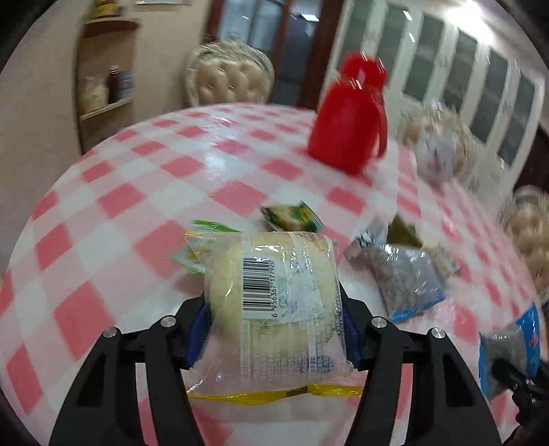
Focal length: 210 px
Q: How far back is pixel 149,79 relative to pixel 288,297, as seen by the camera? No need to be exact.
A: About 636 millimetres.
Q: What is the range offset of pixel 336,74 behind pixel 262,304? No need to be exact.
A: About 1693 millimetres.
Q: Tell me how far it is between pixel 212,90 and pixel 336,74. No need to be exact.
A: About 1580 millimetres.
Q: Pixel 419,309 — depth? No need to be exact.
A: About 164 millimetres.
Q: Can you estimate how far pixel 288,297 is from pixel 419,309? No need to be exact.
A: About 169 millimetres.
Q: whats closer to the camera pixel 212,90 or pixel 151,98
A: Pixel 151,98.
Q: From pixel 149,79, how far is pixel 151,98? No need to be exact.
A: About 114 millimetres.
